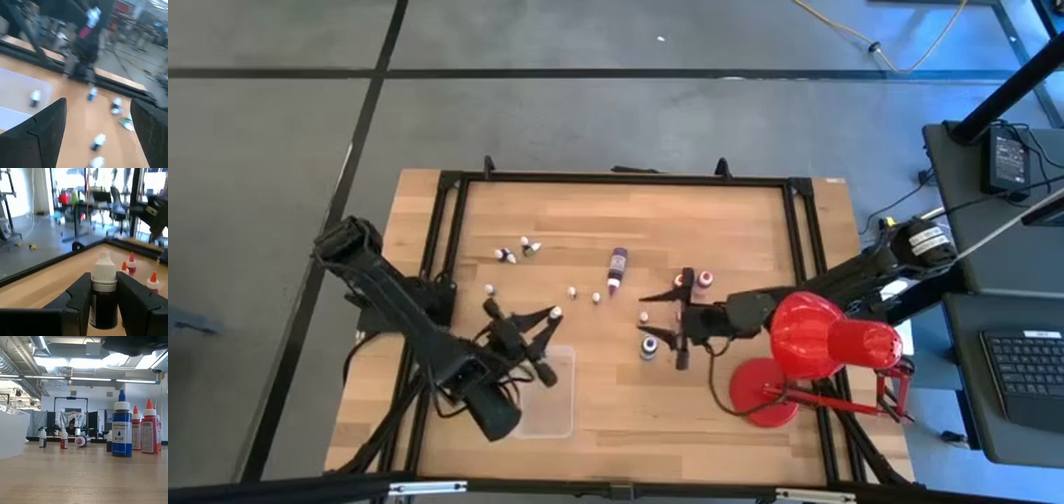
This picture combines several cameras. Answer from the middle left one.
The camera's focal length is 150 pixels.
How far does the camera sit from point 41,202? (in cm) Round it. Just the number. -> 505
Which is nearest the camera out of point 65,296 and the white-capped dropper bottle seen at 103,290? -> point 65,296
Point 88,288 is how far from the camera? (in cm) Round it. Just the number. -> 8
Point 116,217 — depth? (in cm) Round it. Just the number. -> 266
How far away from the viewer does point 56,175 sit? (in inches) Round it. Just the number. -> 186
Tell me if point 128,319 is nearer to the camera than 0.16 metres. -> yep
